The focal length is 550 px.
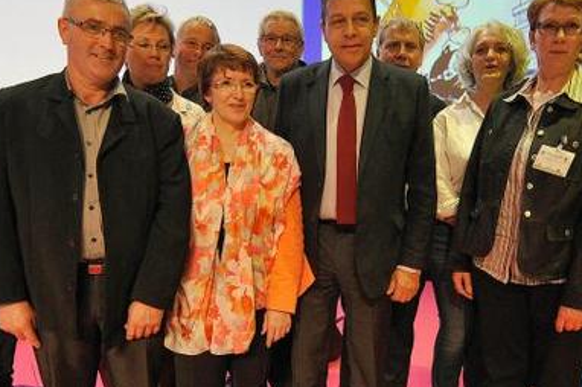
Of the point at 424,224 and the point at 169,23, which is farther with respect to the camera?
the point at 169,23

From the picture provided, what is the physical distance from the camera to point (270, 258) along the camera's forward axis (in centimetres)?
192

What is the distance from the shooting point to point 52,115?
1.63 meters

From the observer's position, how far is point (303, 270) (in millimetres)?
1973

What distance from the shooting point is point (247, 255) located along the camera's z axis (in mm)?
1849

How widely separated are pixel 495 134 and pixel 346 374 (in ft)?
3.74

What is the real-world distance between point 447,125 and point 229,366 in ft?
4.56

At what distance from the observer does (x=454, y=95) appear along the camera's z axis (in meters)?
4.88

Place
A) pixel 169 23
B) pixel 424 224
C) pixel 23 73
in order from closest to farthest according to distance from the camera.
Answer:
pixel 424 224
pixel 169 23
pixel 23 73

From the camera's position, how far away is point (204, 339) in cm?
184

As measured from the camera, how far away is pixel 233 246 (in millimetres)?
1834

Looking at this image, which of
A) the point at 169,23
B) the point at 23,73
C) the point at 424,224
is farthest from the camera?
the point at 23,73

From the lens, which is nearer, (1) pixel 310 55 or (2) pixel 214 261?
(2) pixel 214 261

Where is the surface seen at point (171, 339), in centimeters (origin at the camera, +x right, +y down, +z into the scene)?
(-40, 50, 187)

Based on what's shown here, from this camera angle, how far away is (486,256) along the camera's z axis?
1893mm

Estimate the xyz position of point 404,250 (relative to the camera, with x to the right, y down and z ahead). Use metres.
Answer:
(0.42, 0.21, 1.98)

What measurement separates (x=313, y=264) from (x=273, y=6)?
3.11 meters

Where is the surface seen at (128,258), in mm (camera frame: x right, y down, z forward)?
(-488, 200, 1683)

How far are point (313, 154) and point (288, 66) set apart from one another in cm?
96

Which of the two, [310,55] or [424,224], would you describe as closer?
[424,224]

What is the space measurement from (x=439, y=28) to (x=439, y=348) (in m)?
3.12

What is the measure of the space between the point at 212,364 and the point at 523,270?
1110 mm

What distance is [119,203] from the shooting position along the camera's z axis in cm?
164
